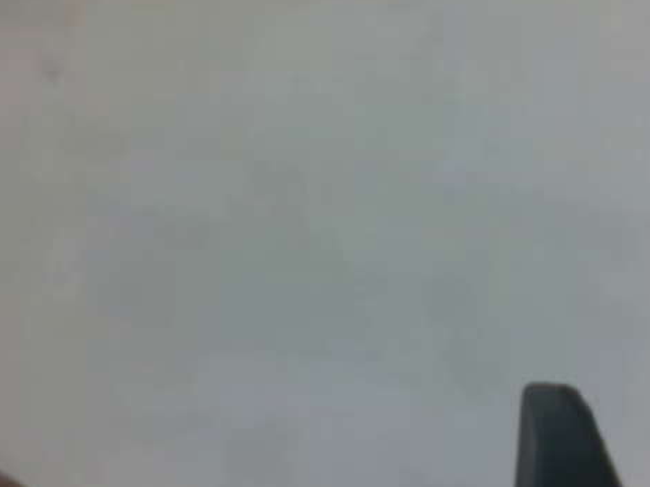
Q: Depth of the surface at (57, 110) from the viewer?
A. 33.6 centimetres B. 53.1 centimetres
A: B
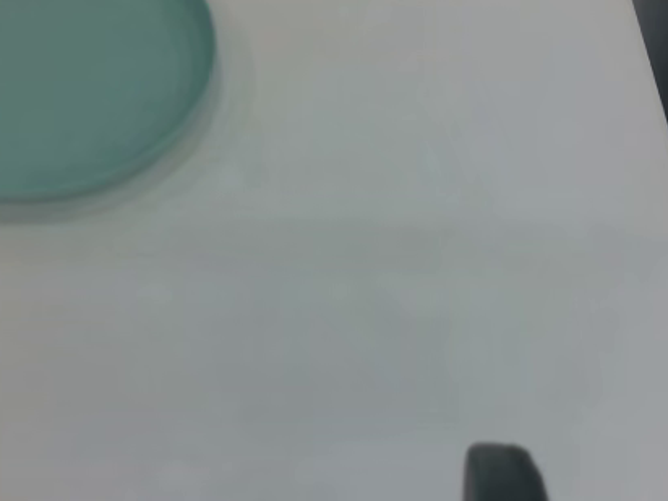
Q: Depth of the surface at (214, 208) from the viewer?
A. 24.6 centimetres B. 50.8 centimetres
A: B
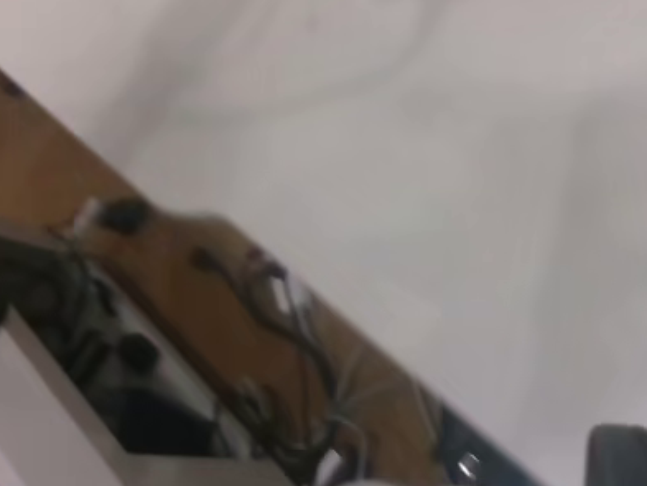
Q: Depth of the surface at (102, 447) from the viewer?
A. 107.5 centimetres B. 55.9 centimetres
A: A
